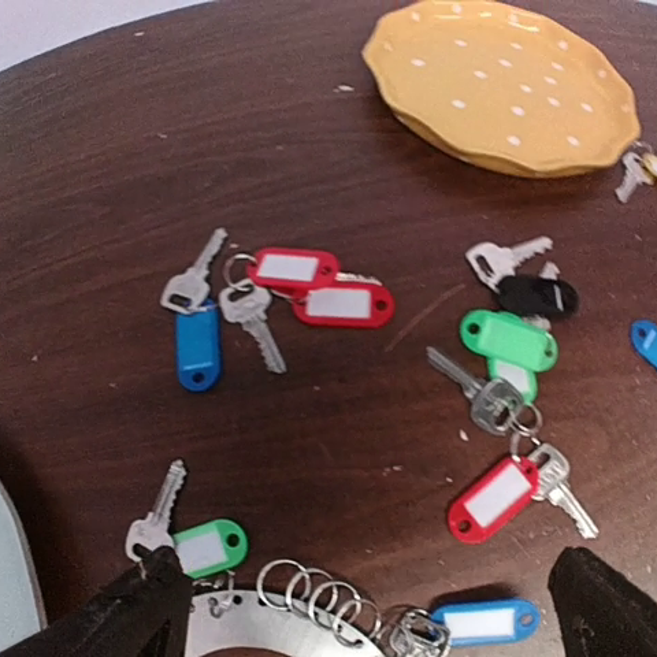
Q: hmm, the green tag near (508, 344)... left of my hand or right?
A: right
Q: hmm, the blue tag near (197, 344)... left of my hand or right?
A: left
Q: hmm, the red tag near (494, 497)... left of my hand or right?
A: right
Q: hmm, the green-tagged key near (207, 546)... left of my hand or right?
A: left
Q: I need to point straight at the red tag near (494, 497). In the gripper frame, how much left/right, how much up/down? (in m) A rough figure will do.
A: right 0.05 m and down 0.06 m
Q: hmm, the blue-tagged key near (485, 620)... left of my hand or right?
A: right
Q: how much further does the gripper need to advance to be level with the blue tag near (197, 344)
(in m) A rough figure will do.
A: 0.13 m
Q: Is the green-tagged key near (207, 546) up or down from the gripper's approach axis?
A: down
